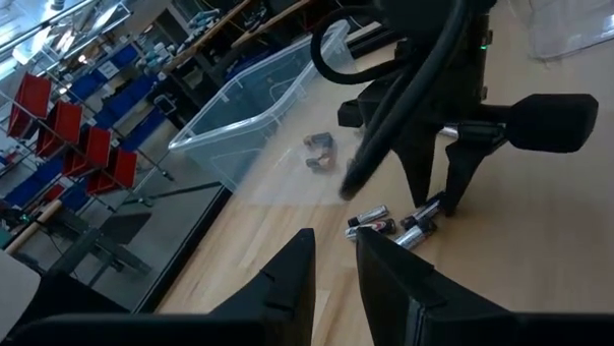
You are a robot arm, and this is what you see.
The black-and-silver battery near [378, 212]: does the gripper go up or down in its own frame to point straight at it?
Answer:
Down
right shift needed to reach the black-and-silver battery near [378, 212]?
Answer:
Yes
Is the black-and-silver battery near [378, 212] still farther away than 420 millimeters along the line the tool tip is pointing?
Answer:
No
